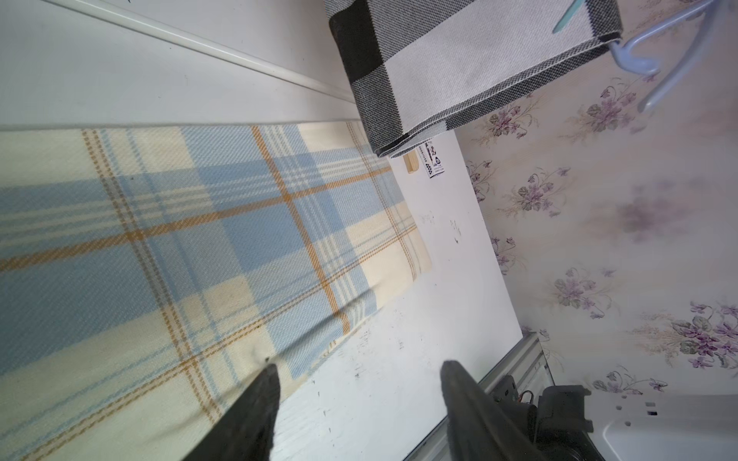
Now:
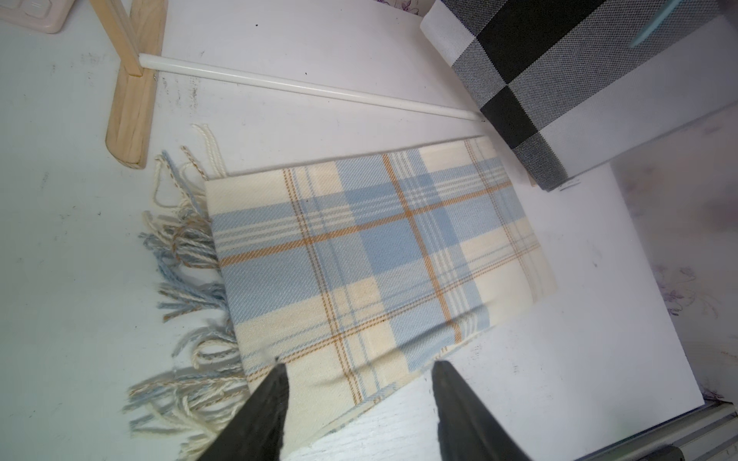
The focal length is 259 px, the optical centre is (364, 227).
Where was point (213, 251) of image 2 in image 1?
out of view
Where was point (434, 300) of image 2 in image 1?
[320, 293]
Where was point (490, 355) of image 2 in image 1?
[378, 338]
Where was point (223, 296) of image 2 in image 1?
out of view
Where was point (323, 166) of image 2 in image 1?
[160, 132]
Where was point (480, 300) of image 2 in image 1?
[367, 285]
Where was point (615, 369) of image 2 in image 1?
[473, 325]
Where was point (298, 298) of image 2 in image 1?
[118, 320]
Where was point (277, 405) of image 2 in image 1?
on the gripper
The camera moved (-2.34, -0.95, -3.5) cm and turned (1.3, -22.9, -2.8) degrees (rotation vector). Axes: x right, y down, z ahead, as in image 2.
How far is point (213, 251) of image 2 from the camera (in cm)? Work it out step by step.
Match in image 1: out of view, so can't triangulate
Depth by eye ≈ 25.7 cm
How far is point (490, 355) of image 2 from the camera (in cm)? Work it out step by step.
Match in image 1: (378, 338)
Lens distortion: small, but non-square pixels can throw off triangulation
Depth by eye ≈ 33.2 cm
